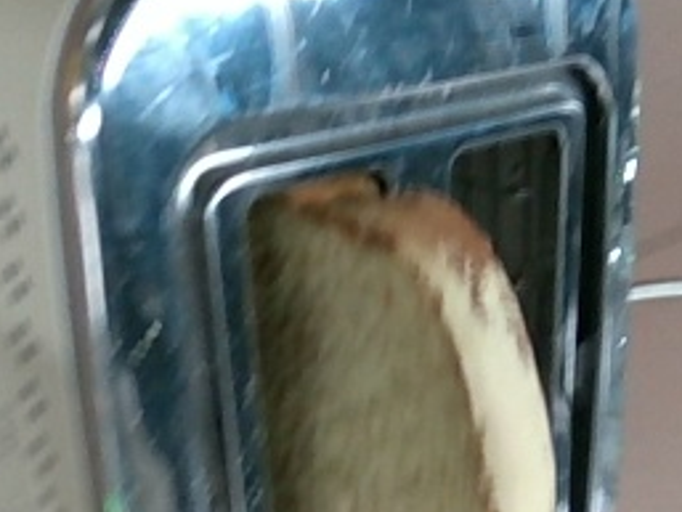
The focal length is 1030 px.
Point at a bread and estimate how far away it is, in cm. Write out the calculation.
Pixel: (396, 412)
Edges: (265, 439), (544, 401)
Size in the image = sqrt((544 - 265)^2 + (439 - 401)^2) = 282 px
Real size ≈ 5.7 cm
Depth = focal length * real size / size in the image = 1030 * 5.7 / 282 = 20.8 cm
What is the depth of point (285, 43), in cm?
18.2
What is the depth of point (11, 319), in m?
0.212
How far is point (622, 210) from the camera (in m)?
0.260
